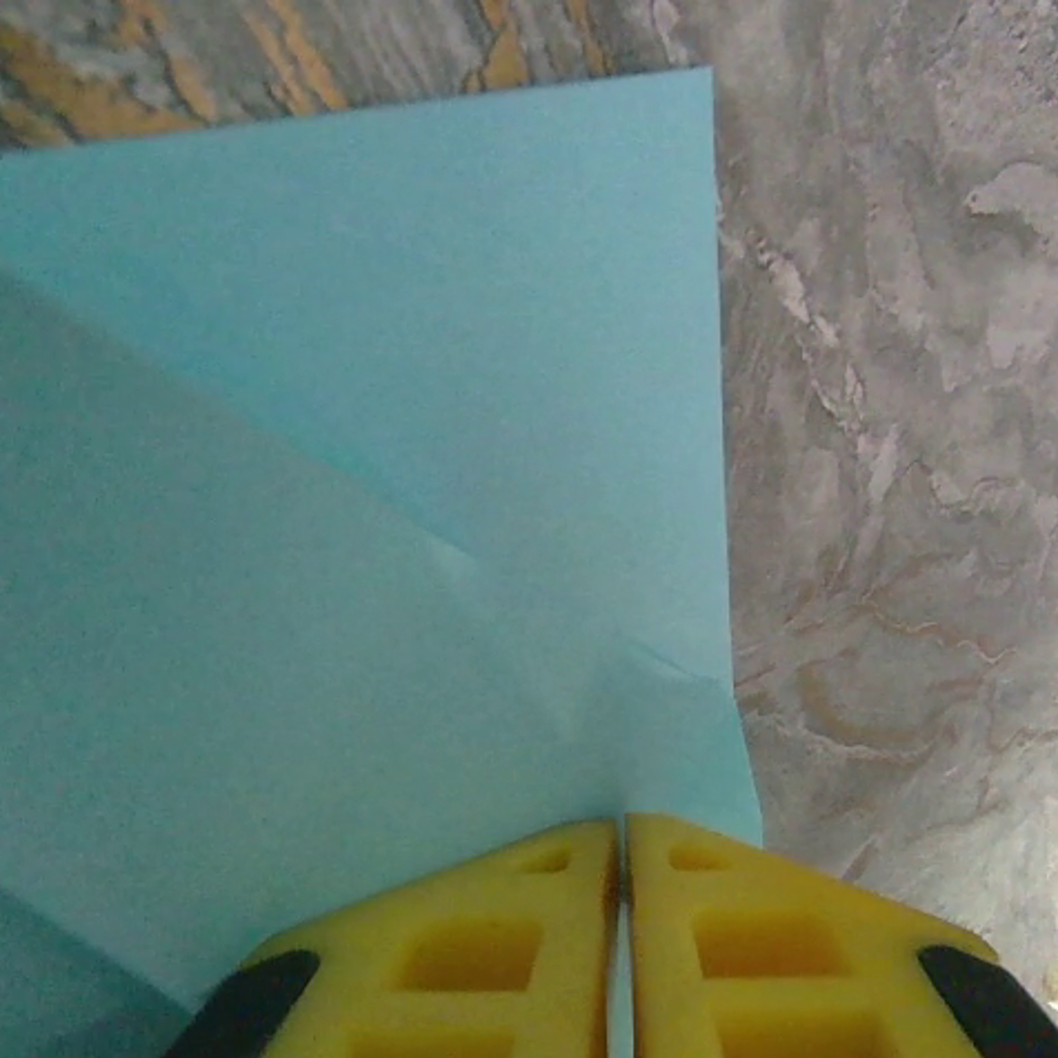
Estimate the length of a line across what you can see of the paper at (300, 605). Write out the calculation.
Real size: about 5.6 cm
Endpoints: (269, 126), (321, 909)
Size in pixels = sqrt((321 - 269)^2 + (909 - 126)^2) = 785 px
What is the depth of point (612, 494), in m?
0.076
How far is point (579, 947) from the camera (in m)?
0.064
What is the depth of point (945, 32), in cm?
9.1
